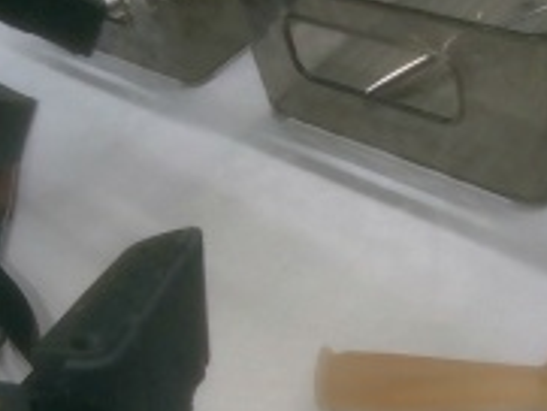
[request] The orange utensil seen at (454, 388) is how far from point (89, 403)?
1: 0.145 meters
2: 0.317 meters
3: 0.066 meters
4: 0.695 meters
[reply] 1
[request] Range to the orange utensil seen at (454, 388)?
1: 0.406 meters
2: 0.874 meters
3: 0.188 meters
[reply] 3
[request] How far into the scene is point (352, 406), counting from the camera?
1: 0.197 meters
2: 0.287 meters
3: 0.418 meters
[reply] 1
[request] Which has the larger distance to the camera, point (89, 403) or point (246, 306)?
1: point (89, 403)
2: point (246, 306)
[reply] 2
[request] Determine whether point (191, 352) or point (397, 191) is closer to the camera.
1: point (191, 352)
2: point (397, 191)
[reply] 1
